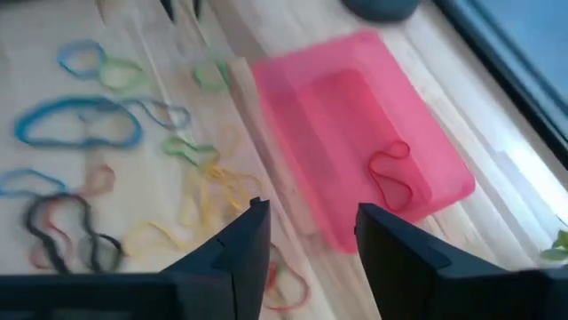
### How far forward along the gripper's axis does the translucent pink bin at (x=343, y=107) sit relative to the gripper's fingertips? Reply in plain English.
In the gripper's forward direction, the gap from the tips to the translucent pink bin at (x=343, y=107) measures 32.7 cm.

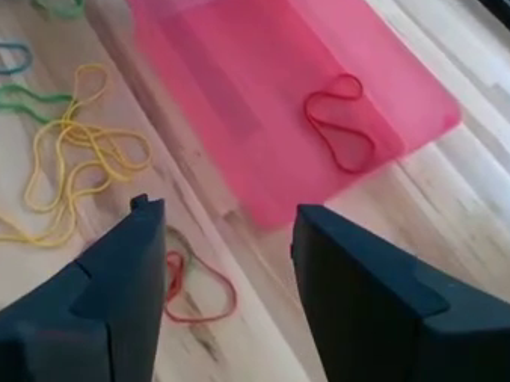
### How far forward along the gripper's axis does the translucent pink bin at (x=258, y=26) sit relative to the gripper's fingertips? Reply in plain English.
In the gripper's forward direction, the gap from the tips to the translucent pink bin at (x=258, y=26) measures 39.9 cm.

